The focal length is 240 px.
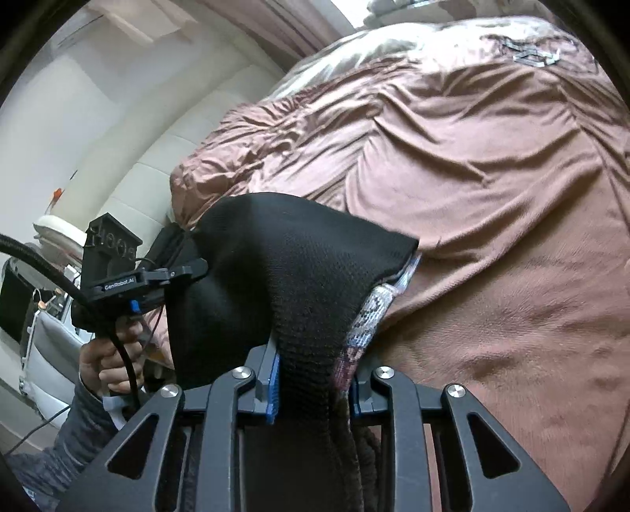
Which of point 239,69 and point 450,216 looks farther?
point 239,69

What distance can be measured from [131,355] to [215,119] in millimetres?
1320

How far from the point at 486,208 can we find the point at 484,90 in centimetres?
28.1

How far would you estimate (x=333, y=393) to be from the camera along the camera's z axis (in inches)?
3.39

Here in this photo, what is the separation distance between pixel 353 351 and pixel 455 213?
0.600 feet

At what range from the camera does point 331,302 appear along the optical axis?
0.333 feet

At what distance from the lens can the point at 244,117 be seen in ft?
2.835

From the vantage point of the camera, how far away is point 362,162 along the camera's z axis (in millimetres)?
356

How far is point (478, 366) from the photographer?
0.409 ft

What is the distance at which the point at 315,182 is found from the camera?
40.3 centimetres

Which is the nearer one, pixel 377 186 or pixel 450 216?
pixel 450 216

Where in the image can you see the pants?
(284,268)

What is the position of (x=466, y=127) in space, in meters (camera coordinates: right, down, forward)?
(0.214, -0.198, 0.258)

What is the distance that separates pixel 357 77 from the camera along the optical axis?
24.74 inches

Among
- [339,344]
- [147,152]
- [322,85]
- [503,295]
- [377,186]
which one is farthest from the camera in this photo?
[147,152]

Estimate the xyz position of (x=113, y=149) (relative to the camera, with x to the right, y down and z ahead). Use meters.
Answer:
(-0.925, -0.563, 0.788)

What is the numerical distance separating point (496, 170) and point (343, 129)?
0.363m

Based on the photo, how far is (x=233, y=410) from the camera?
0.208ft
